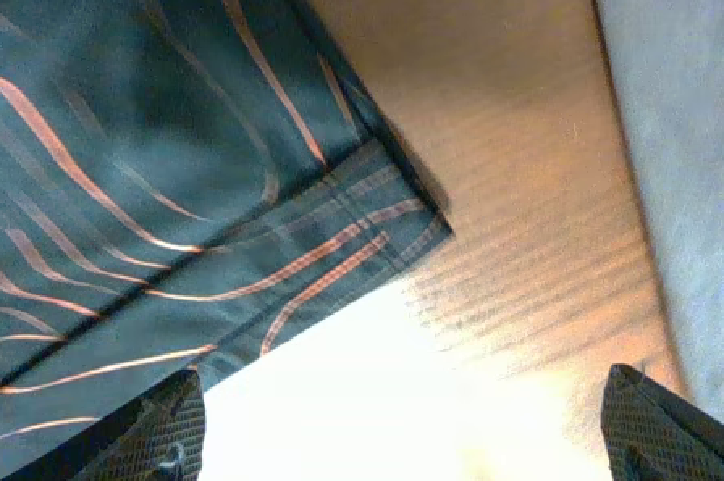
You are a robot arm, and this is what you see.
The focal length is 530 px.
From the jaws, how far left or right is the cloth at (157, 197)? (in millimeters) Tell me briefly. Maybe 68 mm to the left.
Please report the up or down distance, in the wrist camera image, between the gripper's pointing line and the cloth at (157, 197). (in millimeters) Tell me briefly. About 16 mm up.
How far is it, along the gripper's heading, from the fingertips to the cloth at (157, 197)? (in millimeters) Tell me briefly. 64 mm or so.
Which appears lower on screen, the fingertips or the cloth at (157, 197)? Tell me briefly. In the picture, the fingertips appear lower than the cloth at (157, 197).
